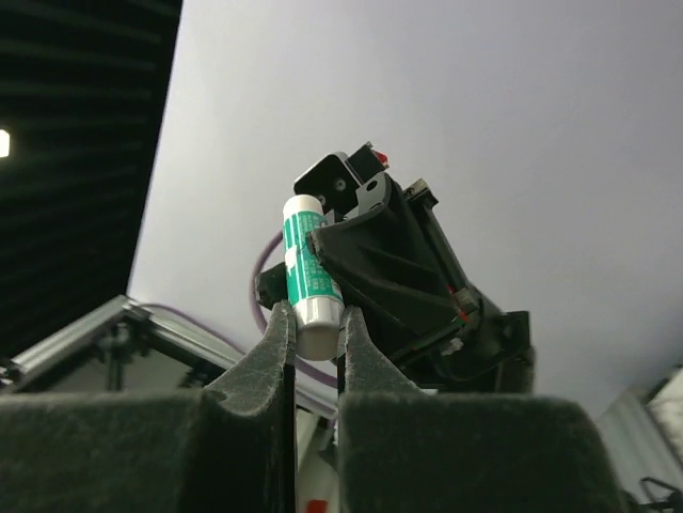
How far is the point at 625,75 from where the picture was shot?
0.545 m

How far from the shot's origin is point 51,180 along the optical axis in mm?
2222

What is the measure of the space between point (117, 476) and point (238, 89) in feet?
2.359

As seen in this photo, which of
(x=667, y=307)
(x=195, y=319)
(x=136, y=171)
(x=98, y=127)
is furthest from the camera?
(x=136, y=171)

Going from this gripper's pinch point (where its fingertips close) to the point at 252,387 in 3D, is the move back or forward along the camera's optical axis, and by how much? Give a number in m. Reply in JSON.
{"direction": "back", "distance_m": 0.071}

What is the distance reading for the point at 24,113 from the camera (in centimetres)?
194.1

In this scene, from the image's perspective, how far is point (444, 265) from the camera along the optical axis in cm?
21.9

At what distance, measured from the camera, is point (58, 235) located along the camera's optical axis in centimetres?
242.9

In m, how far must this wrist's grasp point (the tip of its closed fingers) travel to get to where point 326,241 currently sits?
0.028

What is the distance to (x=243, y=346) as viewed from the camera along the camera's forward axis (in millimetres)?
856

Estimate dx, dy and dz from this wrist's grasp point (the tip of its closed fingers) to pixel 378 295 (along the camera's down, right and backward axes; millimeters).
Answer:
(-5, 19, -19)

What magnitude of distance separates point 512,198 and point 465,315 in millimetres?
496

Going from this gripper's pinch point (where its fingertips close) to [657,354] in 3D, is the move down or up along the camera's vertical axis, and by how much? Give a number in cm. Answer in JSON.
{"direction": "down", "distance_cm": 13.2}

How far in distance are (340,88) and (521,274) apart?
40.9 cm

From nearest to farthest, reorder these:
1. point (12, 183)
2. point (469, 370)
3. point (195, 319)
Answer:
point (469, 370), point (195, 319), point (12, 183)

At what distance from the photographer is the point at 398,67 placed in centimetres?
60.8

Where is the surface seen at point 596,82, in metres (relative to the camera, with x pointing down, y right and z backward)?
(-0.238, 0.338, -0.556)

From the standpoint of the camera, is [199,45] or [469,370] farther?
[199,45]

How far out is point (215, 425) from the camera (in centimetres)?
5.0

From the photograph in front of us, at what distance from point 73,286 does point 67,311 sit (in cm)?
16.4

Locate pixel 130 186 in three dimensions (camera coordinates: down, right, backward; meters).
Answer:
(-0.464, -1.362, -2.642)

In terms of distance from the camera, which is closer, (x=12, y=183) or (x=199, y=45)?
(x=199, y=45)

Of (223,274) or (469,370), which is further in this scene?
(223,274)

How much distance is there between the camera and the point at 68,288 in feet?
8.707

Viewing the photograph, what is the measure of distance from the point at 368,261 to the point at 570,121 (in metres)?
0.537

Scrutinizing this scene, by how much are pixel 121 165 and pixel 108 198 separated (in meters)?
0.236

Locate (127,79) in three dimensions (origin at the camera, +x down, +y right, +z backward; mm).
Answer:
(-974, -1177, -2242)
